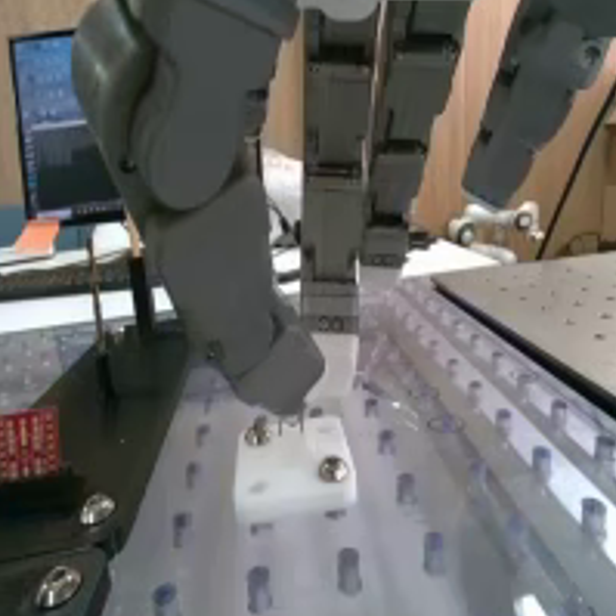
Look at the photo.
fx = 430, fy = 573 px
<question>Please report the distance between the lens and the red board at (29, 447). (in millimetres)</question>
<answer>143 millimetres</answer>
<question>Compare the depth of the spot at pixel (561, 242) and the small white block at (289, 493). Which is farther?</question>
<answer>The spot at pixel (561, 242)</answer>
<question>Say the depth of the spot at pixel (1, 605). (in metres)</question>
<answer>0.106 metres</answer>
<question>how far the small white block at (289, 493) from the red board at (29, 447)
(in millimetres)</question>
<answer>88 millimetres</answer>
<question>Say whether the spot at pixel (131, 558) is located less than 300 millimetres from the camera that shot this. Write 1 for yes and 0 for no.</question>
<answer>1</answer>
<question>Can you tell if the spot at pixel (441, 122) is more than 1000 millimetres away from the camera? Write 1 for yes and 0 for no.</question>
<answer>1</answer>
